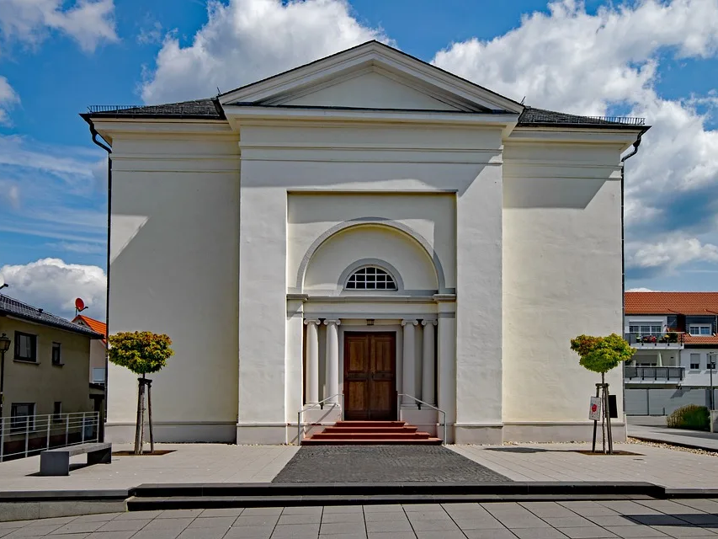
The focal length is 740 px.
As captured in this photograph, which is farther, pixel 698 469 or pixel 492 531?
pixel 698 469

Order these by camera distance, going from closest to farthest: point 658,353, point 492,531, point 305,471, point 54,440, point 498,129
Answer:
point 492,531
point 305,471
point 498,129
point 54,440
point 658,353

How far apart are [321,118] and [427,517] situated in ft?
39.5

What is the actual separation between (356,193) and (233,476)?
9.25 metres

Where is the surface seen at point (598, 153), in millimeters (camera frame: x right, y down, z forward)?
(6883, -3333, 21293)

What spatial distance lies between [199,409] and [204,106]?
8.64 m

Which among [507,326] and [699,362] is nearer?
[507,326]

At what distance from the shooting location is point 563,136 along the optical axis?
20989mm

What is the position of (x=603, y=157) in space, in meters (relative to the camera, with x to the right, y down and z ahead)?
(7.03, -3.21, 21.31)

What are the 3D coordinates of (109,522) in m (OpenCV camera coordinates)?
(-3.50, 3.54, 10.39)

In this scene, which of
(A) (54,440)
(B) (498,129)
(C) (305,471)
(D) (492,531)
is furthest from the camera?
(A) (54,440)

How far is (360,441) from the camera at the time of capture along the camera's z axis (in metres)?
18.8

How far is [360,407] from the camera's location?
20.4m

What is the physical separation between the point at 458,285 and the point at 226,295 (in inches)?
251

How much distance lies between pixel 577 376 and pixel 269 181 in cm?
1004

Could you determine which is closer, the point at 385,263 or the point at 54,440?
the point at 385,263

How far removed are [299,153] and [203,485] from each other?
10402 millimetres

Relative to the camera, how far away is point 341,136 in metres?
20.0

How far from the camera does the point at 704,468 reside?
14.8m

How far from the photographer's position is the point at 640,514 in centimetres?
1054

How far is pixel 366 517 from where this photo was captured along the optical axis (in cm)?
1050

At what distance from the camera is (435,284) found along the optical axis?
2022 centimetres

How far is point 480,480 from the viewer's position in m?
12.4
